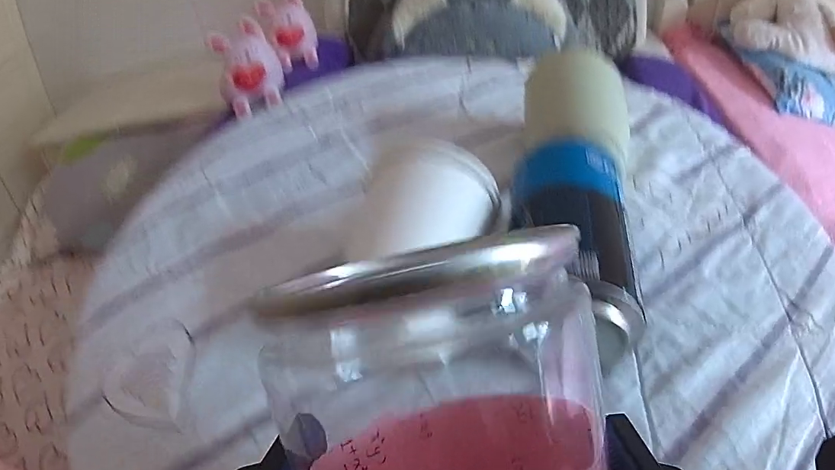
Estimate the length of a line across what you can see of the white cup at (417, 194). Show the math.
True size ≈ 6.4 cm
Edges: (363, 206), (493, 179)
Size in pixels = √((493 - 363)² + (206 - 179)²) = 133 px
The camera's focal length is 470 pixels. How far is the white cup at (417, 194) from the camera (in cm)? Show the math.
Distance = focal length × true size / size in pixels = 470 × 6.4 / 133 = 22.6 cm
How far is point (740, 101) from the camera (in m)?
0.766
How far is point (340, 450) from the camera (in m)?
0.076
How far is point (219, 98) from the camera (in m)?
0.981
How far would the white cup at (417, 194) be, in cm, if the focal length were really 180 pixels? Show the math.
Distance = focal length × true size / size in pixels = 180 × 6.4 / 133 = 8.7 cm
